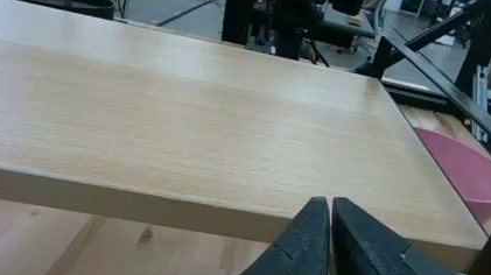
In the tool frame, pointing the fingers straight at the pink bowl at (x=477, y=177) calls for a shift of 0.189 metres right and 0.119 metres down.
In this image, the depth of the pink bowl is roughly 0.416 metres.
